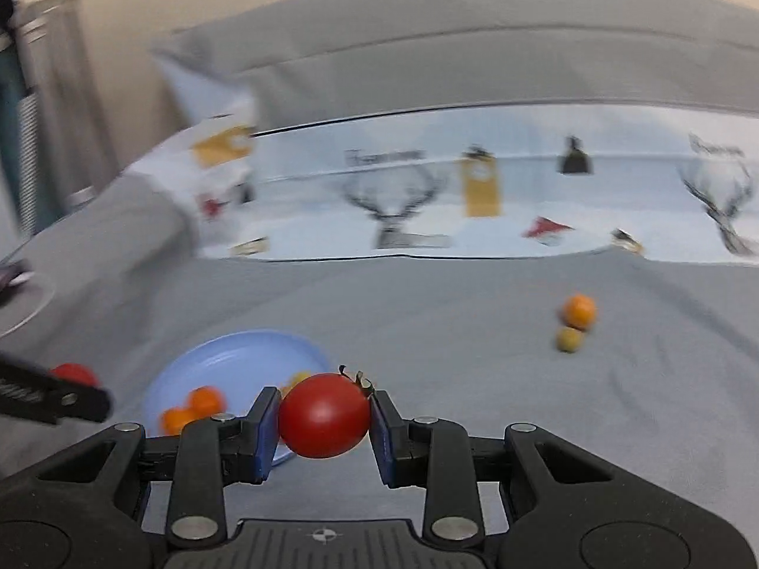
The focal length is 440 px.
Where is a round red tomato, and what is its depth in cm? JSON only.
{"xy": [324, 412], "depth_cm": 12.8}
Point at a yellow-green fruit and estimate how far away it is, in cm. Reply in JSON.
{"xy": [571, 338], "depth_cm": 41.6}
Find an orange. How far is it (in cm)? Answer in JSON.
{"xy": [206, 402], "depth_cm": 41.0}
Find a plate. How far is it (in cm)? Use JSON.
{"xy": [239, 365], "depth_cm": 48.1}
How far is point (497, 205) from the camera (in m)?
0.685
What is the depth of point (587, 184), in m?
0.617
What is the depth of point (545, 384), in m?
0.390
